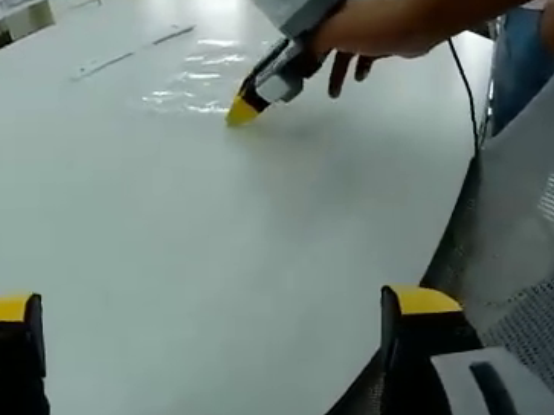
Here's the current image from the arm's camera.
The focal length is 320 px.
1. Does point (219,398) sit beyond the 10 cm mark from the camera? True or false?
true
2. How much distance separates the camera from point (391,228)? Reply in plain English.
26.2 cm or so.
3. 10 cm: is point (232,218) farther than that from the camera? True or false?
true
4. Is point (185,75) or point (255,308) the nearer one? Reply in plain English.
Point (255,308) is closer.
